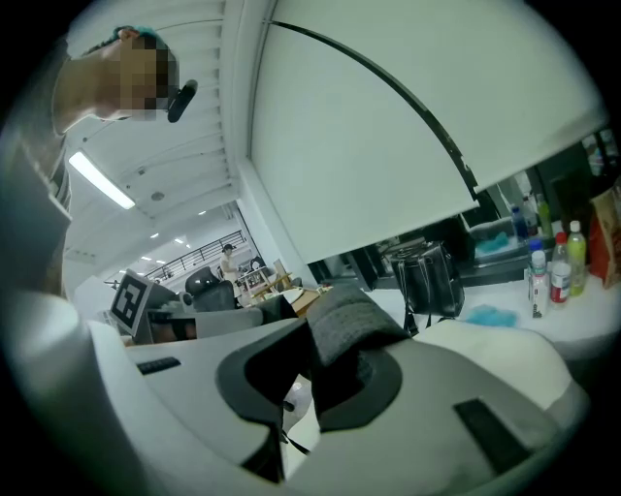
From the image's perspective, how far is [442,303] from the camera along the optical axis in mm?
419

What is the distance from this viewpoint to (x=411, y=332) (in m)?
0.464

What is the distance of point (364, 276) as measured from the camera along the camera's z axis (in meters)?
1.024

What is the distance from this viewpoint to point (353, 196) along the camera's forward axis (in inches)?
28.84

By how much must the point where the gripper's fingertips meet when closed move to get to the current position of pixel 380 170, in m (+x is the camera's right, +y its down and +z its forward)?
(0.292, -0.374, 0.434)

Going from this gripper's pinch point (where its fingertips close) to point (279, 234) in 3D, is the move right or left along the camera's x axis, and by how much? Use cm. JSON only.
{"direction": "left", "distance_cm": 39.8}

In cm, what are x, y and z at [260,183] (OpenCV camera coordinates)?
(-70.2, -85.6, 183.6)

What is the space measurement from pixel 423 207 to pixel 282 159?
1152mm

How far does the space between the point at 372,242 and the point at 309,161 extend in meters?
0.659

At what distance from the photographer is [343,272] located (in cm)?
179.7

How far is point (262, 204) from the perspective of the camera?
1.794 meters

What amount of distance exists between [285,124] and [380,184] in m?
0.866

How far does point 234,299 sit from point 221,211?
13.955ft

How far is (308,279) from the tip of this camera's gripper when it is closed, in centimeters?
174.0

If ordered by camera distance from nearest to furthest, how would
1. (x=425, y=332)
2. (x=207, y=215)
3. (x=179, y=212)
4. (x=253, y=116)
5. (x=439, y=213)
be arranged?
(x=425, y=332)
(x=439, y=213)
(x=253, y=116)
(x=179, y=212)
(x=207, y=215)

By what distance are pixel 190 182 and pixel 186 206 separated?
0.595 metres

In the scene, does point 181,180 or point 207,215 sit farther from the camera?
point 207,215

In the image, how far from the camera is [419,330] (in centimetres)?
44.8

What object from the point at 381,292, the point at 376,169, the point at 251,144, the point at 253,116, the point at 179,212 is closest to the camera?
the point at 376,169

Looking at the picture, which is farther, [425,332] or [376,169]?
[376,169]

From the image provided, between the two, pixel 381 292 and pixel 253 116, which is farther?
pixel 253 116

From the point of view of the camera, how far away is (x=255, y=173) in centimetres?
184.2

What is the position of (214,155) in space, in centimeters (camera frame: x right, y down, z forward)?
(-149.1, -140.0, 179.1)

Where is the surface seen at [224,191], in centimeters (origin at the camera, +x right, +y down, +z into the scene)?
(-176.6, -111.8, 259.8)

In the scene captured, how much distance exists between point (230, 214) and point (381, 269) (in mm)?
4720

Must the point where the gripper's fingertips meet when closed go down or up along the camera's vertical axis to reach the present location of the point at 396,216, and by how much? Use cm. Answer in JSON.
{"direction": "up", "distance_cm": 18.4}

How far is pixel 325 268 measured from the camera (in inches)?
73.77
